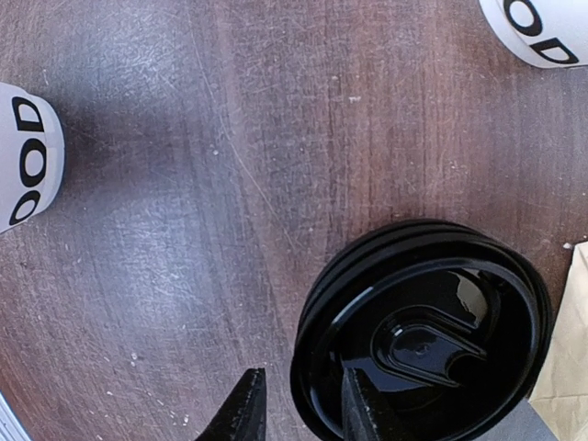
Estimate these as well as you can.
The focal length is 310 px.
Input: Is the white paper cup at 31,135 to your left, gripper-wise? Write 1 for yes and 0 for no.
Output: 1
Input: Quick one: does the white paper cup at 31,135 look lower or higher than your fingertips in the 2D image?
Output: higher
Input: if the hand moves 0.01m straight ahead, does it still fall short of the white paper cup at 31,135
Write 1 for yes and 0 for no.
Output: 1
